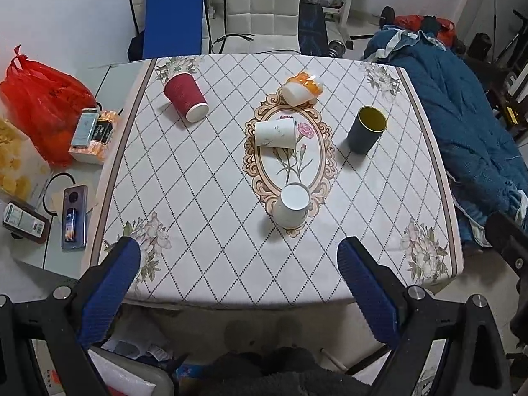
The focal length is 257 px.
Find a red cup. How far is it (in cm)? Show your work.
Location: (186, 96)
Opposite edges: (172, 106), (200, 90)
Span in the image = √((200 - 172)² + (106 - 90)²) = 32 px
Real span ≈ 7.9 cm
Depth = focal length × real span / span in the image = 257 × 7.9 / 32 = 63.4 cm
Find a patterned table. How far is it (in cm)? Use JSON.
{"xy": [219, 258], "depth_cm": 48.4}
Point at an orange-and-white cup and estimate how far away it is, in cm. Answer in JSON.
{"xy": [301, 87], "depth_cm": 60.5}
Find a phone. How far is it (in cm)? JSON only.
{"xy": [73, 218], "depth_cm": 51.1}
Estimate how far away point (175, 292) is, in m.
0.451
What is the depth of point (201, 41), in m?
1.150
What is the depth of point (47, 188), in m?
0.573
